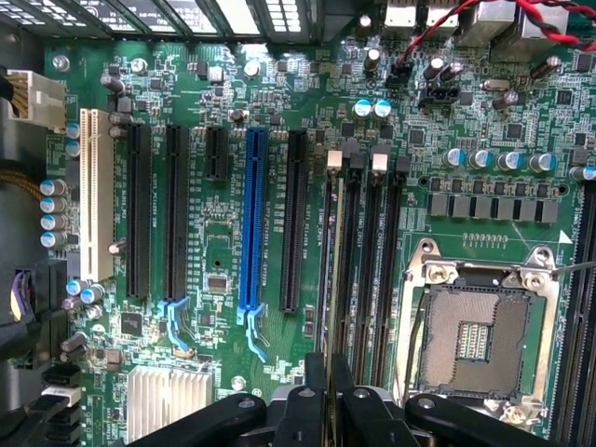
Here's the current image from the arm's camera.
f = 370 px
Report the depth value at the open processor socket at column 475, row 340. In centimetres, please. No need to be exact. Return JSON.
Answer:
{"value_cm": 19}
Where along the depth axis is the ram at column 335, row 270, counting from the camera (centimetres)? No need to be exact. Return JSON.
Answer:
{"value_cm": 18}
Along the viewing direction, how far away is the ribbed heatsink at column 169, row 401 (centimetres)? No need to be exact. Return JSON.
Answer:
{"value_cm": 20}
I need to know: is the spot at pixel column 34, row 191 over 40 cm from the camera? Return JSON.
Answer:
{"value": false}
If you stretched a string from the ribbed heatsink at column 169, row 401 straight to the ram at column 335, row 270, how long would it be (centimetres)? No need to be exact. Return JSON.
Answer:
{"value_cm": 12}
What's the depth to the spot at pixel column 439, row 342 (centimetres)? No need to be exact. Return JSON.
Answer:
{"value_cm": 19}
